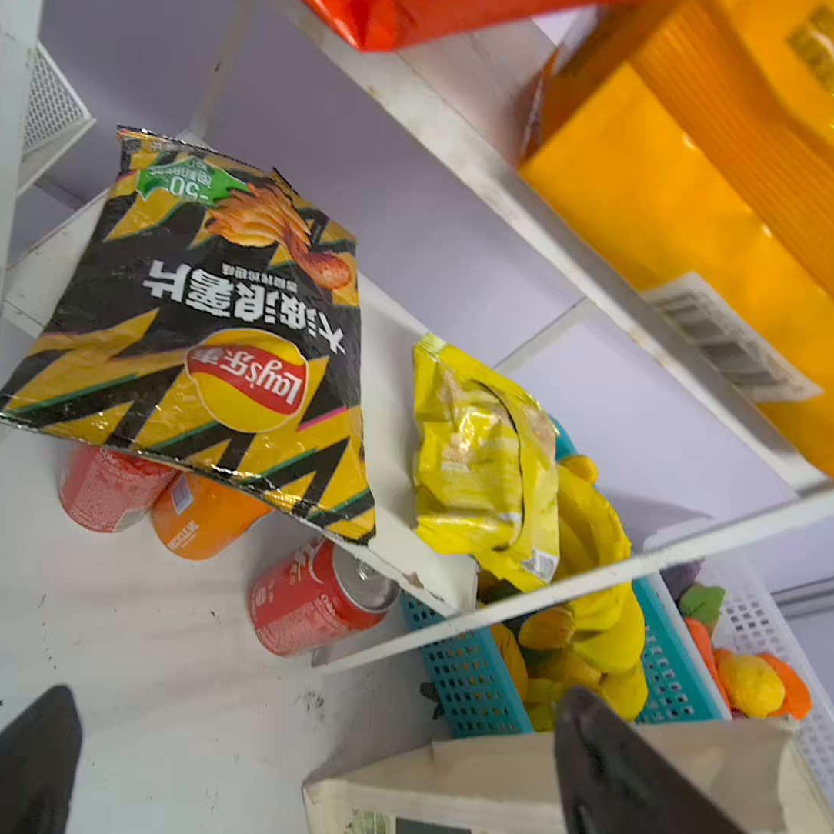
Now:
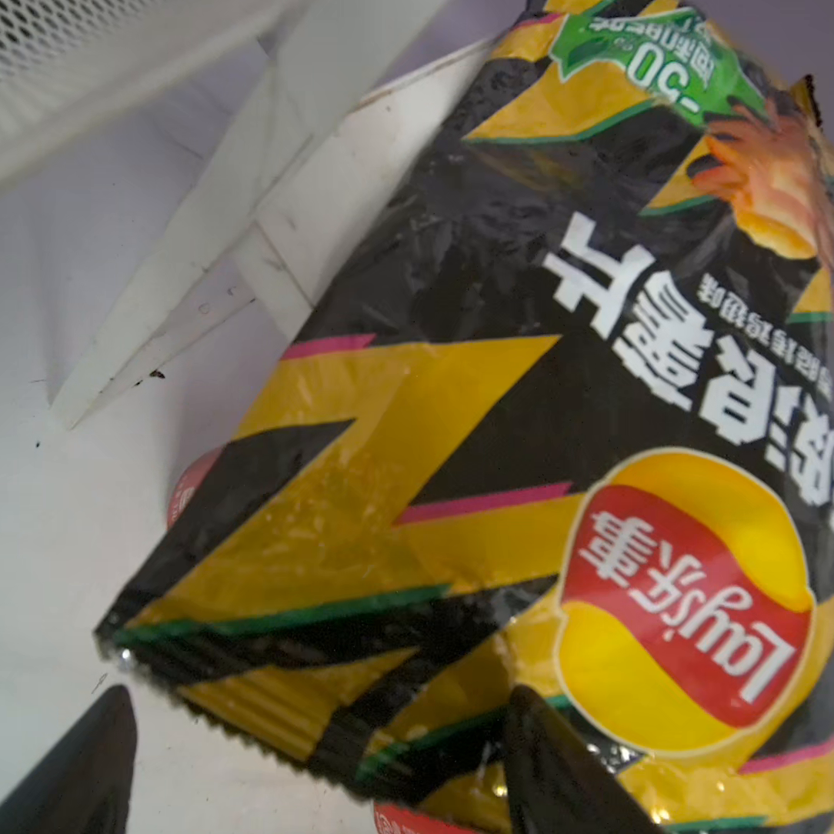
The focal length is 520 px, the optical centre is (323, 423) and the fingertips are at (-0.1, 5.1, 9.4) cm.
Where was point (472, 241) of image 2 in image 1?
[110, 282]
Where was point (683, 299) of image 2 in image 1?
[214, 276]
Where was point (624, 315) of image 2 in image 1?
[186, 291]
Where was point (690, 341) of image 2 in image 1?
[224, 291]
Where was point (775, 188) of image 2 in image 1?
[246, 222]
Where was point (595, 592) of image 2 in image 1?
[203, 368]
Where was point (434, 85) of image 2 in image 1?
[87, 217]
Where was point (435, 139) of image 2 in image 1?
[90, 243]
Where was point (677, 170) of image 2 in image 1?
[200, 227]
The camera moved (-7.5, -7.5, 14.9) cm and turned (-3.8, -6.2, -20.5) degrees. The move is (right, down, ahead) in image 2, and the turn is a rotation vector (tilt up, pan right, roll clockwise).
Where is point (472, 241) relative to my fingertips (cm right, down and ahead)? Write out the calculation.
Same point in image 1: (110, 282)
Lens distortion: small
Corrected for the turn = (110, 282) rotated by (3.8, 6.2, 20.5) degrees = (235, 194)
Parallax in x = 235 - 472 = -237 px
Pixels from centre = 235 - 323 = -88 px
Depth = (focal length * move right - pixels from centre * move ahead) / parallax = (520 * (-7.5) - (-88) * 14.9) / (-237) = (-3900 - (-1311.2)) / (-237) = -2588.8 / (-237) = 10.9 cm
Right of the camera ≈ 3.1 cm
Down from the camera ≈ -3.6 cm
From the fingertips = (right, down, depth) - fingertips = (3.1, -3.6, 10.9) - (-0.1, 5.1, 9.4) = (3.2, -8.7, 1.5) cm
If I closed now, would that point be between the fingertips? no
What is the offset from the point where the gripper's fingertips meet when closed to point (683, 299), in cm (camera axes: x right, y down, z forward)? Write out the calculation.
Same point in image 1: (214, 276)
Lens distortion: small
Corrected for the turn = (214, 276) rotated by (3.8, 6.2, 20.5) degrees = (333, 221)
Parallax in x = 333 - 683 = -350 px
Pixels from centre = 333 - 323 = 10 px
Depth = (focal length * move right - pixels from centre * move ahead) / parallax = (520 * (-7.5) - 10 * 14.9) / (-350) = (-3900 - 149) / (-350) = -4049 / (-350) = 11.6 cm
Right of the camera ≈ 8.1 cm
Down from the camera ≈ -2.6 cm
From the fingertips = (right, down, depth) - fingertips = (8.1, -2.6, 11.6) - (-0.1, 5.1, 9.4) = (8.2, -7.7, 2.2) cm
If I closed now, would that point be between the fingertips? no
